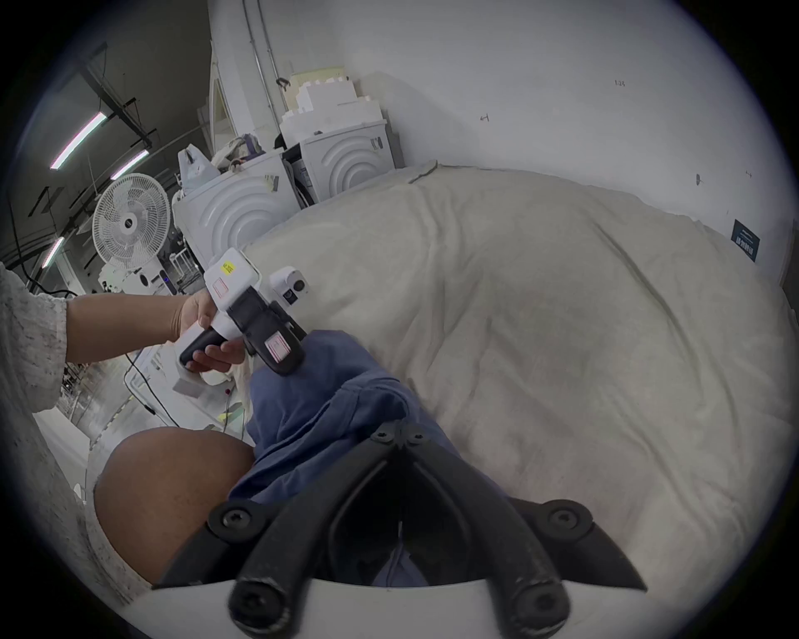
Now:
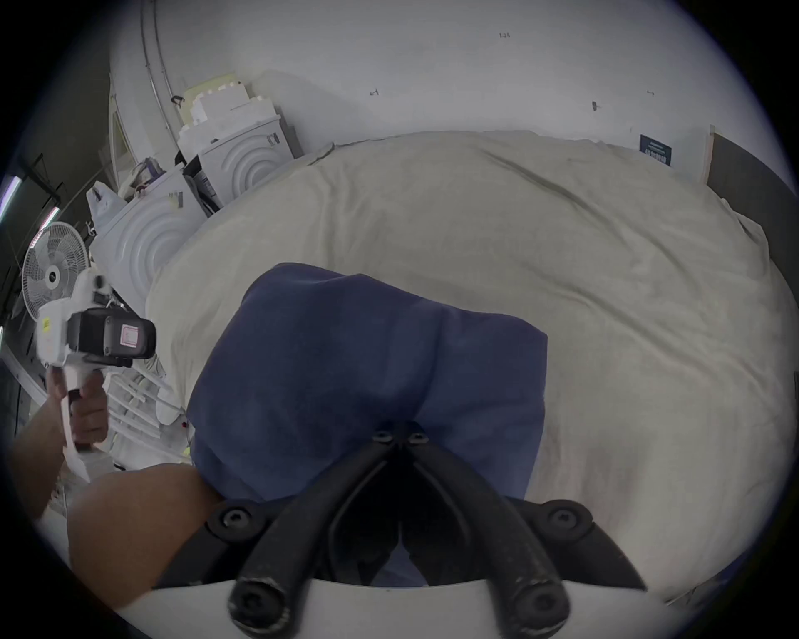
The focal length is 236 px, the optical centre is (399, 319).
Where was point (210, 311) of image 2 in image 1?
hidden
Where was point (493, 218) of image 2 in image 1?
[596, 327]
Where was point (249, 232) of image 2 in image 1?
[345, 248]
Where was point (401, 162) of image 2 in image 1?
[510, 213]
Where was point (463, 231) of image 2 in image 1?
[566, 337]
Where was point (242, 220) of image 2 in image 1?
[337, 228]
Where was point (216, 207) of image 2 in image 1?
[311, 200]
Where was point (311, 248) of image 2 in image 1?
[412, 302]
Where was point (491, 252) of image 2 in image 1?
[586, 373]
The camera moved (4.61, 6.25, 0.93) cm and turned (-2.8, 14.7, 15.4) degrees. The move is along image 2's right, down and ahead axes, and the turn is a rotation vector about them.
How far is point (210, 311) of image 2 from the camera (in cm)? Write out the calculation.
Match in image 1: hidden, so can't triangulate
Estimated depth ≈ 27.3 cm
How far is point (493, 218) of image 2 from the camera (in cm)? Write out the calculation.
Match in image 1: (596, 327)
Lens distortion: too large to triangulate
Estimated depth ≈ 24.2 cm
